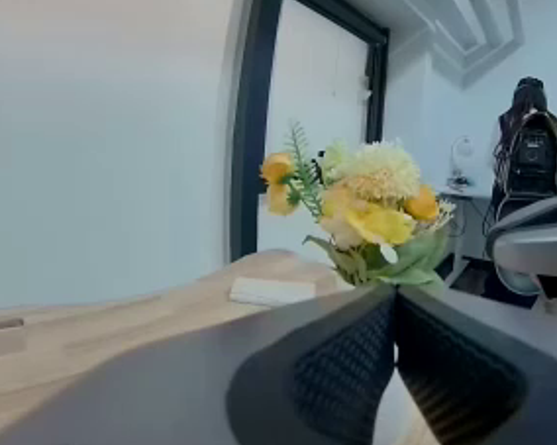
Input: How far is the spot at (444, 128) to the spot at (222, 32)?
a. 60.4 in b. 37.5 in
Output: a. 60.4 in
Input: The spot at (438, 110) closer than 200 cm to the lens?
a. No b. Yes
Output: b. Yes
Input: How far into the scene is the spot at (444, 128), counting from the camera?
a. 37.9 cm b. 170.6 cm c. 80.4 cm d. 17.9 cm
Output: b. 170.6 cm
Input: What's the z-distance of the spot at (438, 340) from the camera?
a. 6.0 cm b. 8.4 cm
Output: b. 8.4 cm
